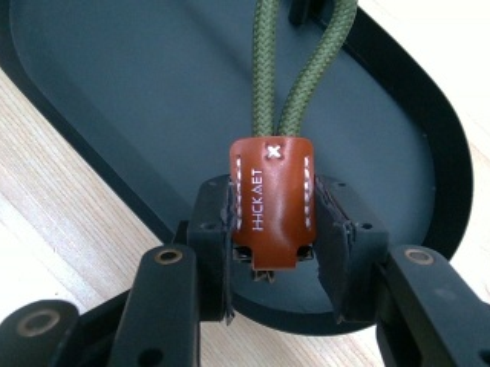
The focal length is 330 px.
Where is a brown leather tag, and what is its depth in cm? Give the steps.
Position in the image: (270, 159)
Edge pixels: (271, 136), (274, 268)
Size in pixels = sqrt((274 - 271)**2 + (268 - 136)**2) = 132 px
Physical size ~ 3.7 cm
Distance = focal length * physical size / size in pixels = 330 * 3.7 / 132 = 9.2 cm
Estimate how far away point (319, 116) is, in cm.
19.4
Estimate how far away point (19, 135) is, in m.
0.193
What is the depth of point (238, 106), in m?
0.195
